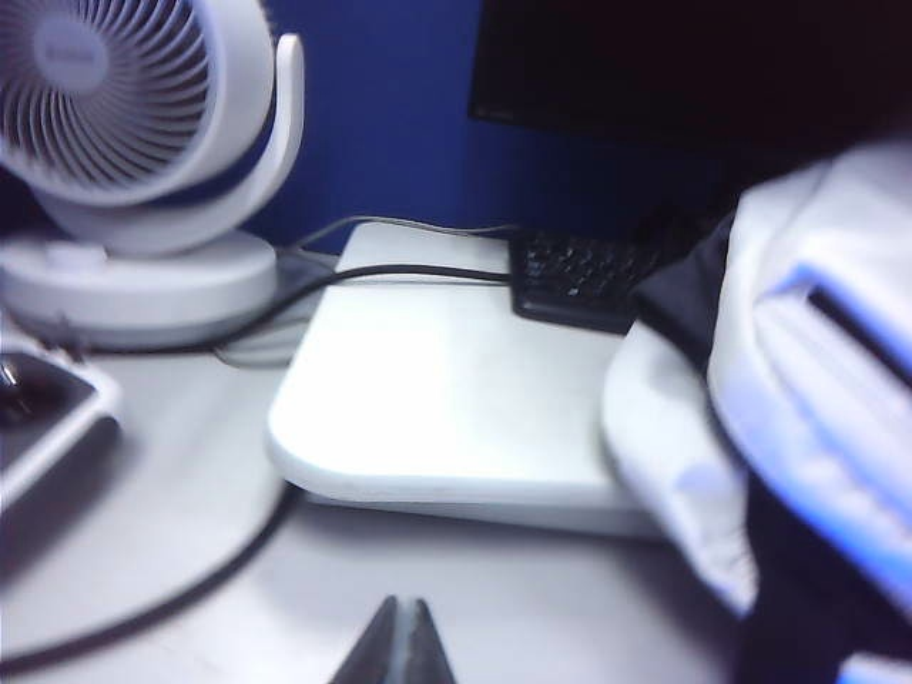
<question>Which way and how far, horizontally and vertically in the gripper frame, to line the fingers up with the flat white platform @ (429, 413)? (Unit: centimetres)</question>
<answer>1.5 left, 13.3 down</answer>
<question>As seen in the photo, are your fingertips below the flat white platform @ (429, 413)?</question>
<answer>yes</answer>
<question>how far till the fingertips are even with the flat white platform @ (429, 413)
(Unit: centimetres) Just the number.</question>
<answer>23.7</answer>
